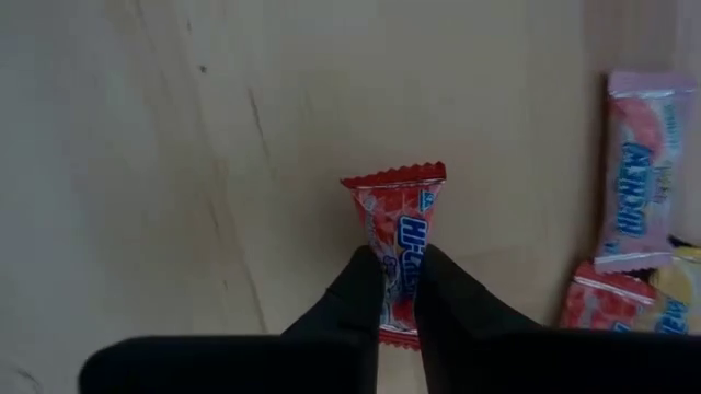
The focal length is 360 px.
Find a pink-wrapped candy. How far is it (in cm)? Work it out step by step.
Location: (648, 96)
Endpoints: (638, 268), (652, 74)
Size in the image = sqrt((652 - 638)^2 + (268 - 74)^2) = 195 px
Real size: about 6.0 cm
Distance = focal length * real size / size in the image = 360 * 6.0 / 195 = 11.1 cm
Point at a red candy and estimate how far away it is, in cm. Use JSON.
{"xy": [395, 193], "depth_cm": 9.2}
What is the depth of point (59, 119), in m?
0.097
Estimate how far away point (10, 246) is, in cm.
10.5
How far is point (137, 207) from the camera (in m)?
0.105
